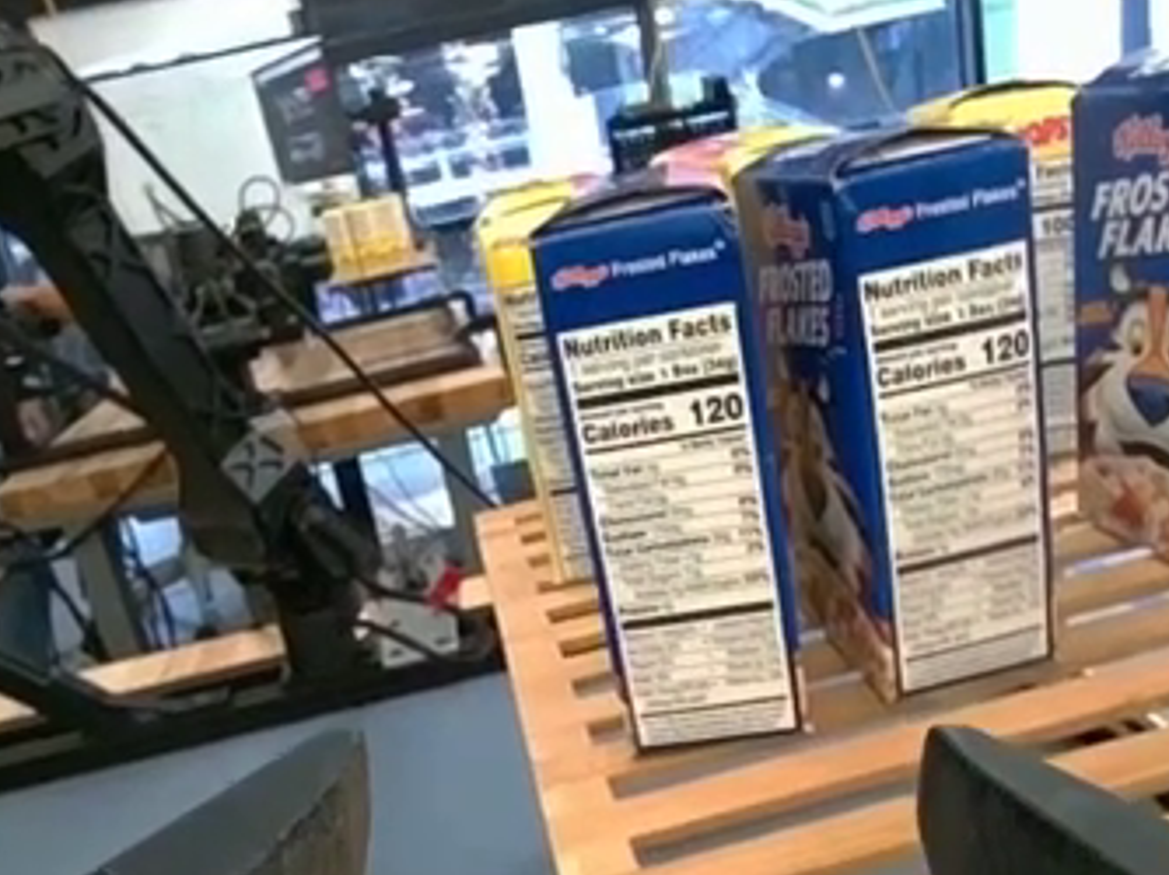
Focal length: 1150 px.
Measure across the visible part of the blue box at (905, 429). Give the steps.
Physical size ≈ 12.3 cm
Endpoints: (881, 131), (927, 689)
Size in the image = √((927 - 881)² + (689 - 131)²) = 560 px
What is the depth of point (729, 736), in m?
0.267
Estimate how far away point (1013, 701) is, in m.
0.258
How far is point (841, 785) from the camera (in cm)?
24.3
